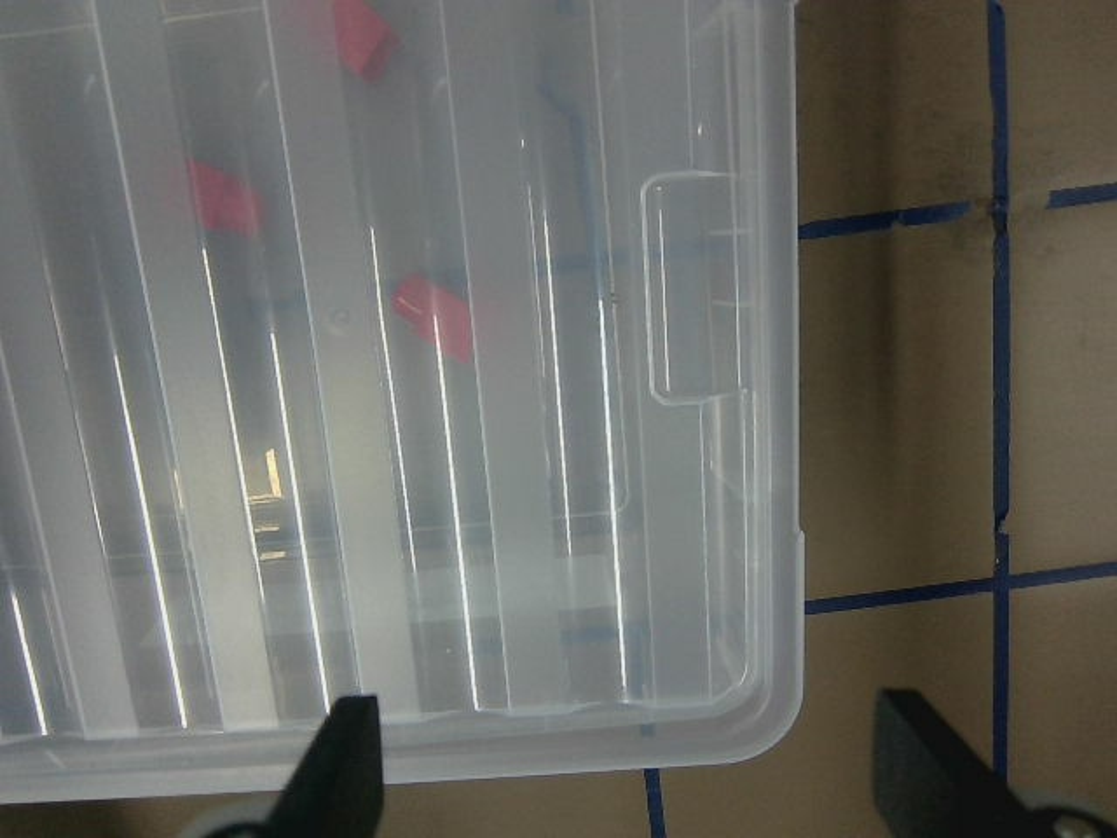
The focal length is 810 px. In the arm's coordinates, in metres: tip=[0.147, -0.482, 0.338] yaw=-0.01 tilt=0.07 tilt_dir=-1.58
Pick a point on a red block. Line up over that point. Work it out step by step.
Red block: pixel (437, 313)
Where the gripper would land: (583, 422)
Error right in the picture ≈ -0.071 m
Error up in the picture ≈ 0.071 m
Picture right, in the arm's axes = (cos(yaw), sin(yaw)) = (cos(-0.01), sin(-0.01)) = (1.000, -0.010)
Picture up, in the arm's axes = (-sin(yaw), cos(yaw)) = (0.010, 1.000)
Move = error right · picture right + error up · picture up = -0.071 · (1.000, -0.010) + 0.071 · (0.010, 1.000) = (-0.070, 0.072) m
Goal = tip + move = (0.147, -0.482) + (-0.070, 0.072) = (0.077, -0.410) m
Length of the move = √((-0.070)² + 0.072²) = 0.100 m
Lined up before the move (within 0.02 m)? 0.100 ≥ 0.02, so no
